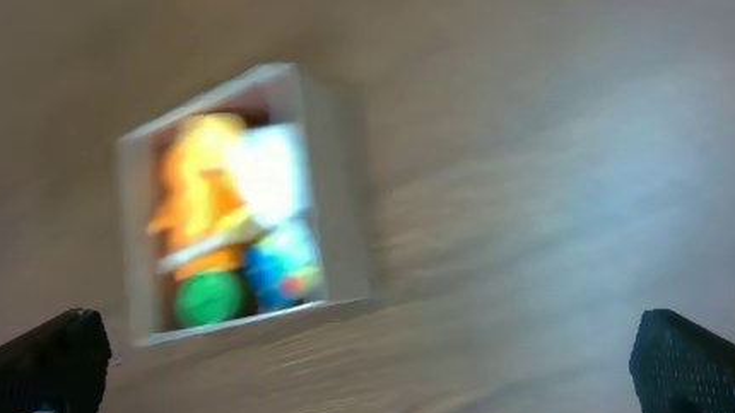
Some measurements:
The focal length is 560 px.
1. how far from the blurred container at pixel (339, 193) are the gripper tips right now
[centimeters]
Roughly 36.7 cm.
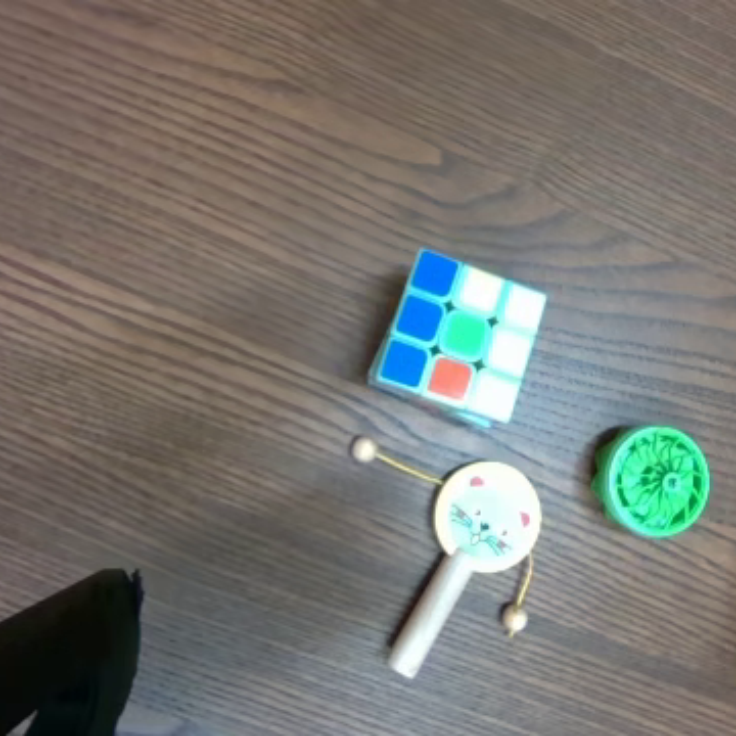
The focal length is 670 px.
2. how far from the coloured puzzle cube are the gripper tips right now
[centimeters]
Roughly 17.5 cm.
